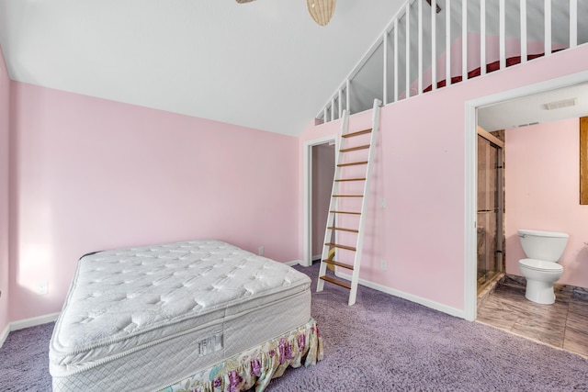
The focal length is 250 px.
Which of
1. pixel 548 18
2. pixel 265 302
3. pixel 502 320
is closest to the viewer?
pixel 265 302

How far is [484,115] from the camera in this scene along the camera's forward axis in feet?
9.12

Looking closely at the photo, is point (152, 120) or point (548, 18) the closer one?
point (548, 18)

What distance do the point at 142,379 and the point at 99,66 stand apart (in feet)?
7.81

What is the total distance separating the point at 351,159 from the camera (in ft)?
10.5

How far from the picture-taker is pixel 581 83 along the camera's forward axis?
1.75m

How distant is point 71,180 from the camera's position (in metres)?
2.25

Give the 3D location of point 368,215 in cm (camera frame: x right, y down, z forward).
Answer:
(88, 23, 300)

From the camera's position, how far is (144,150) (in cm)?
260

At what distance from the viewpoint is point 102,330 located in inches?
41.5

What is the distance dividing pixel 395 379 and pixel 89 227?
2.73m

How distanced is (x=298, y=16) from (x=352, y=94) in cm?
134

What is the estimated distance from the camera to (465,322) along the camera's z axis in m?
2.20

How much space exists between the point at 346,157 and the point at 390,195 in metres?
0.76

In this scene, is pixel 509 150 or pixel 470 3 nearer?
pixel 470 3

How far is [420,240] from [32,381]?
10.2ft

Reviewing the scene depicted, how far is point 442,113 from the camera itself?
2410 millimetres

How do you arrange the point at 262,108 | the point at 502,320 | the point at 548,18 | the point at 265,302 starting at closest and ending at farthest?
1. the point at 265,302
2. the point at 548,18
3. the point at 502,320
4. the point at 262,108

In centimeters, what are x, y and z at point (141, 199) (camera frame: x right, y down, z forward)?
(-154, 4, 259)

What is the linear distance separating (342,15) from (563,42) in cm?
200

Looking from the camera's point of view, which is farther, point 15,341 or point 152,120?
point 152,120

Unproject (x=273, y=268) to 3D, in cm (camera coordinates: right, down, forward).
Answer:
(-15, 52, 184)

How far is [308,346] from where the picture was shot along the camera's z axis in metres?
1.64
